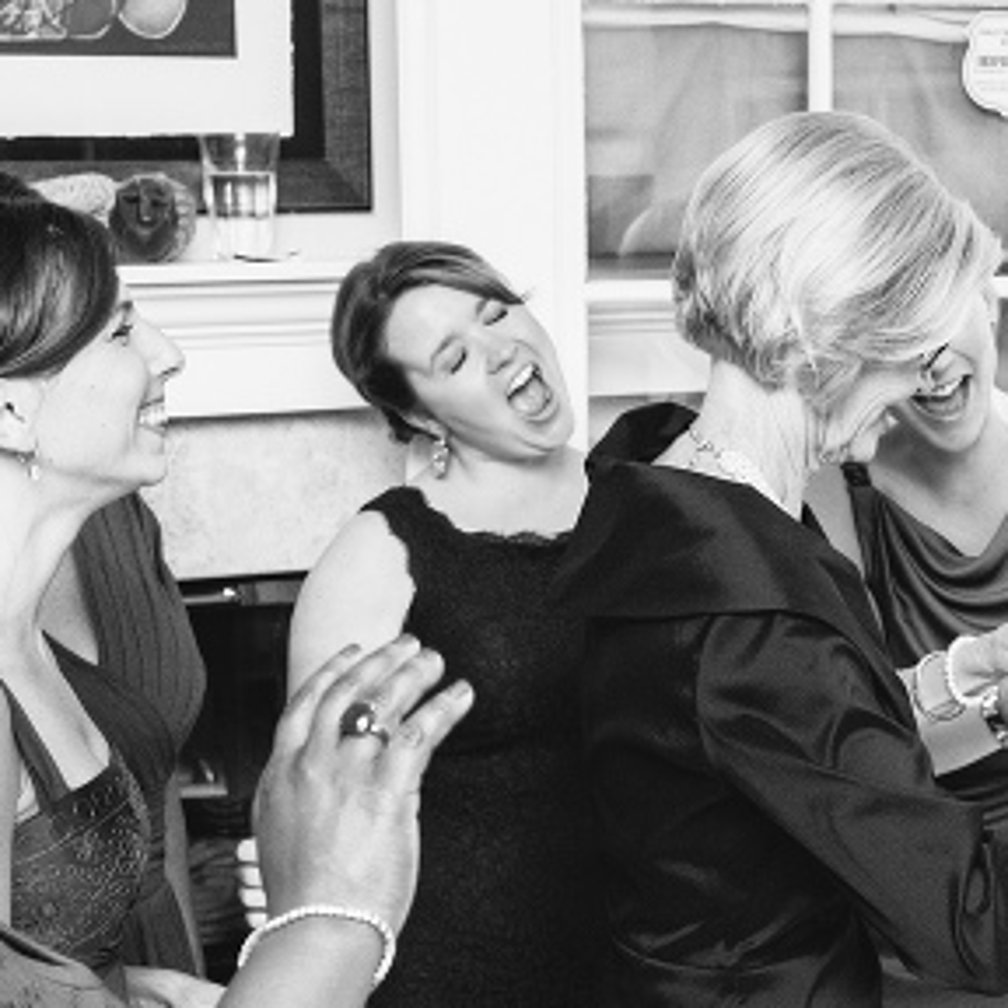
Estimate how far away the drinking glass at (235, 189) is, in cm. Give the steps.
Opposite edges: (240, 133), (240, 260)
Actual span ≈ 16.4 cm
Span in pixels = 260 - 133 = 127 px
Focal length ≈ 2520 px
Depth = focal length * actual span / span in pixels = 2520 * 16.4 / 127 = 325.4 cm
